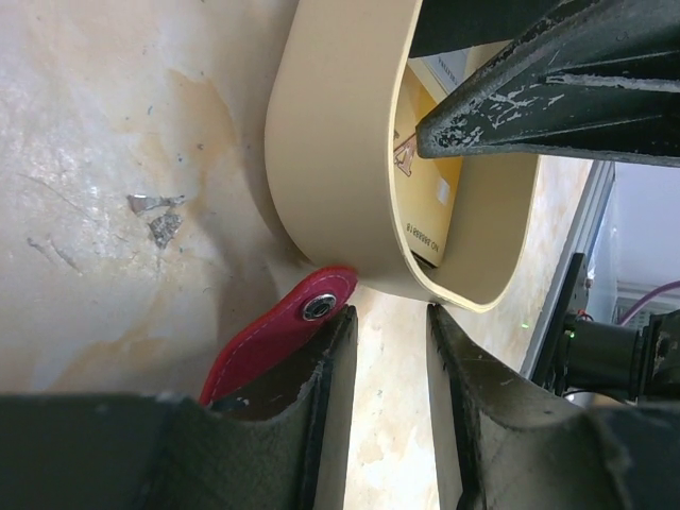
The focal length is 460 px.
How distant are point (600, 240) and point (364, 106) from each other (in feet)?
1.779

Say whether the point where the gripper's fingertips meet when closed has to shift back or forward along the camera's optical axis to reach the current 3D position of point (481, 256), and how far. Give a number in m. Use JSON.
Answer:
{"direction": "forward", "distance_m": 0.020}

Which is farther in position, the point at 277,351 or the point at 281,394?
the point at 277,351

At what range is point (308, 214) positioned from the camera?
0.380 ft

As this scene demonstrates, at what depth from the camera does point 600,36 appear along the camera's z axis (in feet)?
0.314

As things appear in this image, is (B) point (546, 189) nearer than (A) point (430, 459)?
No

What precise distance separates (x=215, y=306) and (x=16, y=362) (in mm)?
40

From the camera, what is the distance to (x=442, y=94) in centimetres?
16.8

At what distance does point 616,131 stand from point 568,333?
0.996 ft

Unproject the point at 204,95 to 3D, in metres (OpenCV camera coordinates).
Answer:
(-0.030, -0.036, 0.108)

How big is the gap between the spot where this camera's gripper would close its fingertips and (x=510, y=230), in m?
0.059

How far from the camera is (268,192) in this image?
12.6 centimetres

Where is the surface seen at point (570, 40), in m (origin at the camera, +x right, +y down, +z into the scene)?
(0.051, -0.047, 0.095)

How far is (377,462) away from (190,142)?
0.469 feet

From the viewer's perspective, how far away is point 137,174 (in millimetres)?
99

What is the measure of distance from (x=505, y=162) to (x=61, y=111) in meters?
0.145

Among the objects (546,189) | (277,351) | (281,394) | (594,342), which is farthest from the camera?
(594,342)

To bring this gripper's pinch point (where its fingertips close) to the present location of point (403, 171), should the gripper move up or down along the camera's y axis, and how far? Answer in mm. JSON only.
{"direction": "up", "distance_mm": 48}

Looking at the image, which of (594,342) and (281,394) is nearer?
(281,394)

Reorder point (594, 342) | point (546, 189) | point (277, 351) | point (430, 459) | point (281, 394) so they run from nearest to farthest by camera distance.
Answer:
point (281, 394)
point (277, 351)
point (430, 459)
point (546, 189)
point (594, 342)

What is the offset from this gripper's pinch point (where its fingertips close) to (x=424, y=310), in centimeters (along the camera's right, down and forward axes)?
(2.1, 0.6, 5.4)

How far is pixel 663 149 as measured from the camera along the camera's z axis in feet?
0.375

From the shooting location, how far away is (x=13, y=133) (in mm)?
82

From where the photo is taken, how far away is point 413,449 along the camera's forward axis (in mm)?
209

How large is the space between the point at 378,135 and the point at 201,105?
1.67 inches

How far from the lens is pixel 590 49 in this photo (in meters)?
0.099

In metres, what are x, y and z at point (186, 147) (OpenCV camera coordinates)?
(-0.034, -0.024, 0.106)
